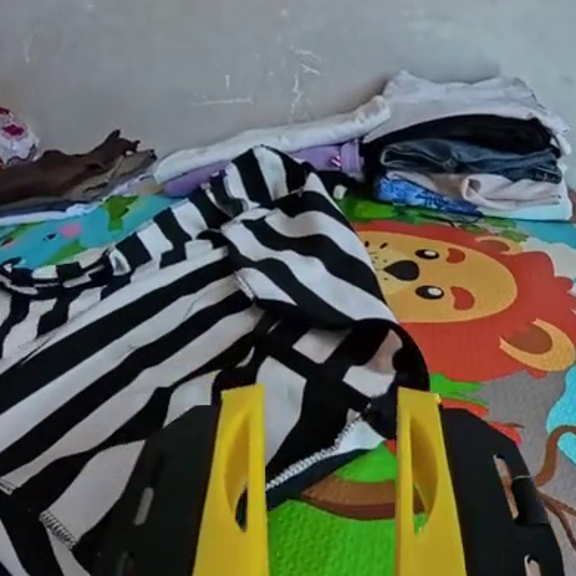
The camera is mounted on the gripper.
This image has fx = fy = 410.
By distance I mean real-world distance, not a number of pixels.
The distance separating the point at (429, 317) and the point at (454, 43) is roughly 0.896 m.
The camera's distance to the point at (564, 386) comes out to 0.339 m.
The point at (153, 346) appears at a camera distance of 0.422 m.
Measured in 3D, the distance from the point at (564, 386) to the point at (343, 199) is 0.616 m.
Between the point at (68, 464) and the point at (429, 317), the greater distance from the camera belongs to the point at (429, 317).
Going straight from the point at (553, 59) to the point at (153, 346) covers 1.190 m.
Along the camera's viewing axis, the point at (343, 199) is 0.871 m out.
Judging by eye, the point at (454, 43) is 0.970 m from the camera.
